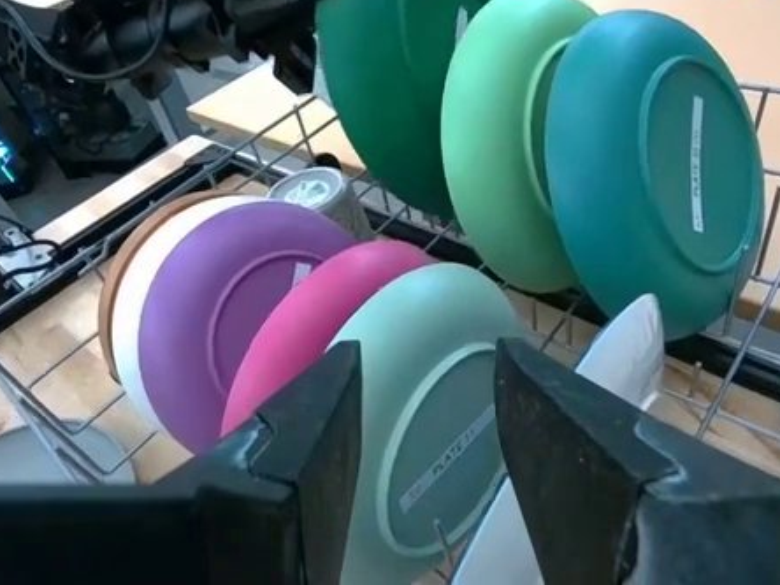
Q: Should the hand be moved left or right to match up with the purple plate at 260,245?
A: Left.
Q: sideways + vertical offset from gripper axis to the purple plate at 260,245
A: 9 cm left, 6 cm down.
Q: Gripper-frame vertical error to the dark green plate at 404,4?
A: 9 cm up.
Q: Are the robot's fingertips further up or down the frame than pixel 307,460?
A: Up.
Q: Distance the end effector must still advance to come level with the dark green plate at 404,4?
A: 37 cm.
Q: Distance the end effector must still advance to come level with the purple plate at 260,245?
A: 27 cm.
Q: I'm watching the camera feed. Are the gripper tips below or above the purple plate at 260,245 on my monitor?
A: Below.
